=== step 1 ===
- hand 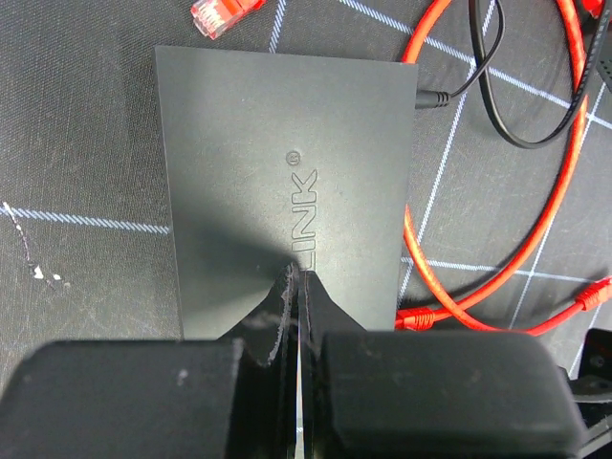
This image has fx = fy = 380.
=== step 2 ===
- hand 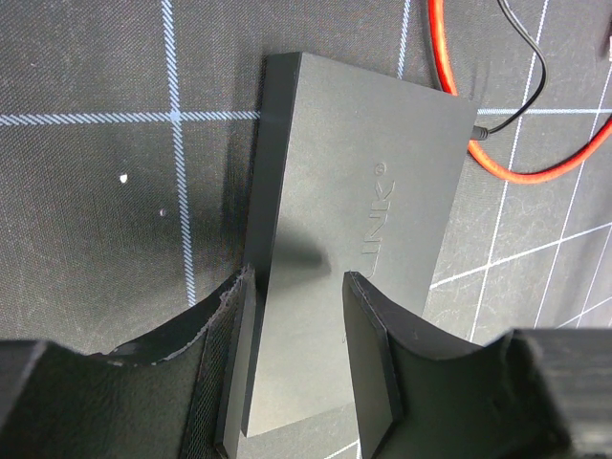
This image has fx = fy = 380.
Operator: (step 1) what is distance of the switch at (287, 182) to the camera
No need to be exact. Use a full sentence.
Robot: The camera sees the switch at (287, 182) at a depth of 141 mm.
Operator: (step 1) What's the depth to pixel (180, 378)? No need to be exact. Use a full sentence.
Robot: Seen from the camera, pixel (180, 378) lies at a depth of 32 mm.
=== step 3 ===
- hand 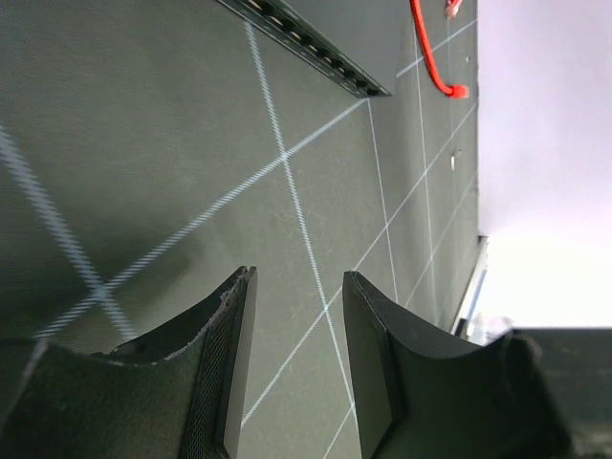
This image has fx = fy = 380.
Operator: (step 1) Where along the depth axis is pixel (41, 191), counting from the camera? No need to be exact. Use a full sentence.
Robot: The range from the camera to pixel (41, 191) is 132 mm.
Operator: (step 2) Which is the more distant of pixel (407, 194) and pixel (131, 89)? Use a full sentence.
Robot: When pixel (407, 194) and pixel (131, 89) are compared by camera distance, the farther is pixel (407, 194).
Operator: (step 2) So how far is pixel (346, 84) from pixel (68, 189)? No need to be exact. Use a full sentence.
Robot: The vector from pixel (346, 84) to pixel (68, 189) has a length of 100 mm.
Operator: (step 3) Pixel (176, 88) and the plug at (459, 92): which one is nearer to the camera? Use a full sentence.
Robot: When pixel (176, 88) and the plug at (459, 92) are compared by distance to the camera, the closer is pixel (176, 88).
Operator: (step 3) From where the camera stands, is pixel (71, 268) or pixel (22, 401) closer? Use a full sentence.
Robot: Of pixel (71, 268) and pixel (22, 401), nearest the camera position is pixel (22, 401).
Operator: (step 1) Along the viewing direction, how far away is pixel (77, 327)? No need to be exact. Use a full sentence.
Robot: The distance between the lens and pixel (77, 327) is 150 mm.
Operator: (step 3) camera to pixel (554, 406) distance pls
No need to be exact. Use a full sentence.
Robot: From the lens, pixel (554, 406) is about 31 mm away.
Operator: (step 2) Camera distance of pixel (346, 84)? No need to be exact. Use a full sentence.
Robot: The camera's distance to pixel (346, 84) comes out to 133 mm.
